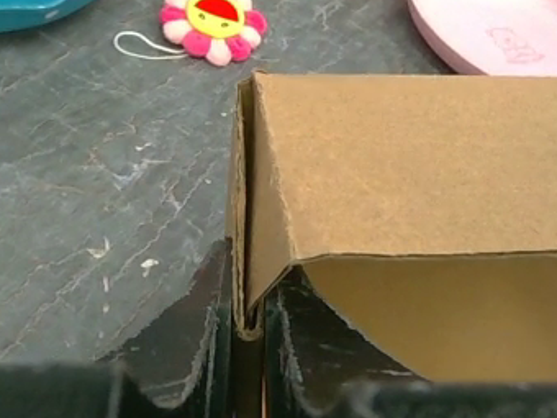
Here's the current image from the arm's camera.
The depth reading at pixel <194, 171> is 13.9 in.
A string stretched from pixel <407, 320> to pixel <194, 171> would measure 7.6 in.
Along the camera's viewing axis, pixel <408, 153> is 4.7 in out.
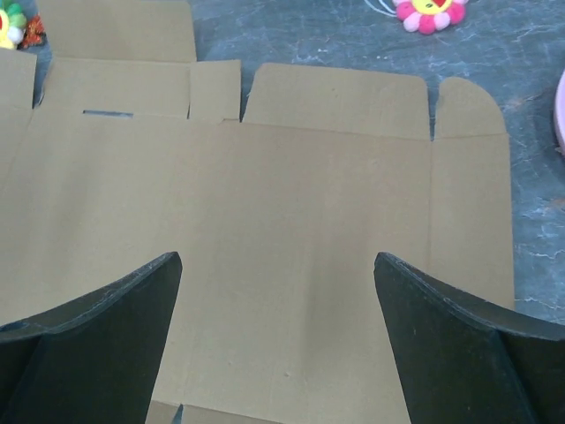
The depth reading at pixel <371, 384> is 10.3 in.
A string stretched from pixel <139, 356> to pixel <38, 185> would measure 12.8 in.
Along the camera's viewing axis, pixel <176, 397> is 10.7 in out.
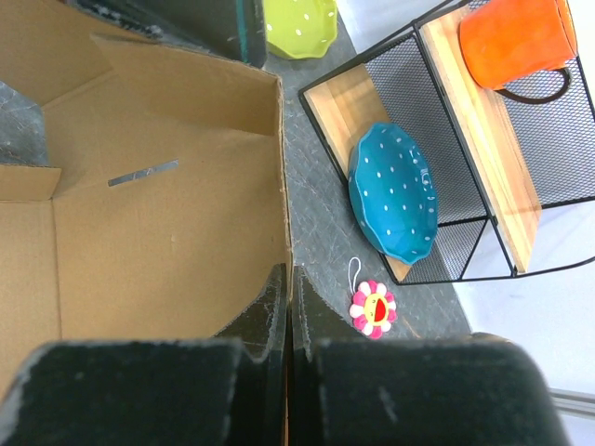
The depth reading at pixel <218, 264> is 7.2 in.
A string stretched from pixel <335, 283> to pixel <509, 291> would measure 14.6 in.
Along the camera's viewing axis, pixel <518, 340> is 25.7 in out.
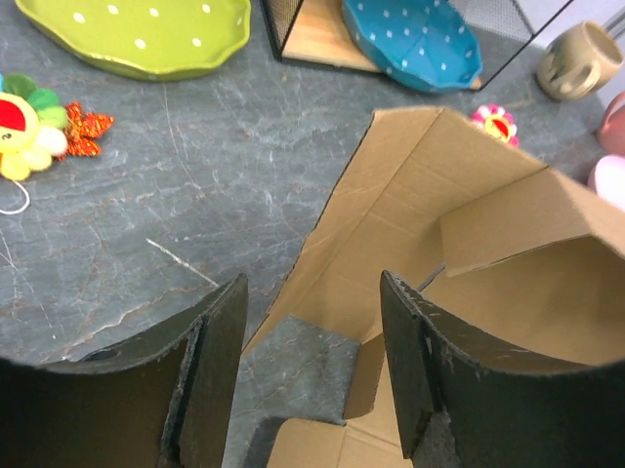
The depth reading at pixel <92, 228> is 9.9 in.
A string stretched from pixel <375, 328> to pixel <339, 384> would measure 1.9 in.
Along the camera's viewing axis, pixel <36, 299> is 8.8 in out.
